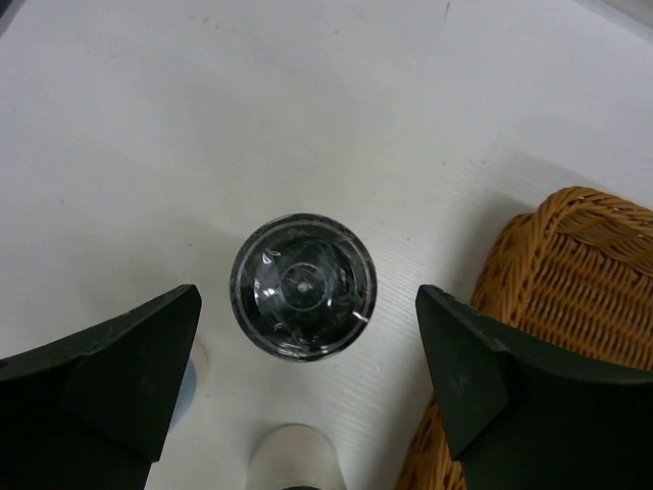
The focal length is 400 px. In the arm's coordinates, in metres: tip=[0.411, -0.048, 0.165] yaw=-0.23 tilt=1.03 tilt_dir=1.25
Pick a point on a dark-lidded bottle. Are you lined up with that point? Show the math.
Dark-lidded bottle: pixel (302, 286)
Spot straight below the gripper: (302, 296)
Offset right in the picture ≈ 0.000 m
Offset up in the picture ≈ 0.004 m
Picture right, in the arm's axes = (cos(yaw), sin(yaw)) = (cos(-0.23), sin(-0.23)) = (0.974, -0.228)
Picture up, in the arm's axes = (-sin(yaw), cos(yaw)) = (0.228, 0.974)
Move = offset right × picture right + offset up × picture up = 0.000 × (0.974, -0.228) + 0.004 × (0.228, 0.974) = (0.001, 0.004) m
Target = tip + move = (0.411, -0.048) + (0.001, 0.004) = (0.412, -0.044) m
Distance to move = √(0.001² + 0.004²) = 0.004 m
Lined up (within 0.02 m)? 0.004 < 0.02, so yes
